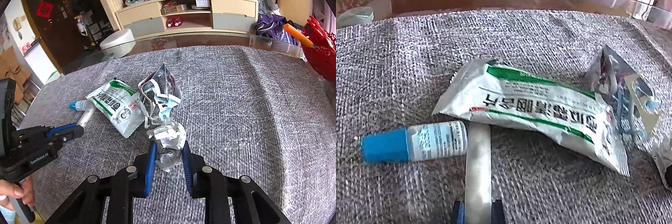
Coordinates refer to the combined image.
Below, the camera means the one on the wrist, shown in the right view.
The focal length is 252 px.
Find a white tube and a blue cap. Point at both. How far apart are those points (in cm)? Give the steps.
White tube: pixel (477, 177), depth ≈ 12.9 cm
Blue cap: pixel (386, 146), depth ≈ 12.4 cm
Difference across the image ≈ 5.0 cm
Depth difference = 12.9 − 12.4 = 0.5 cm
Straight-line distance = √(difference across the image² + depth difference²) = √(5.0² + 0.5²) = 5.0 cm
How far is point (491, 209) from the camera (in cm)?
11.5
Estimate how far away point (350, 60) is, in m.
0.18
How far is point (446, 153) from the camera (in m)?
0.13
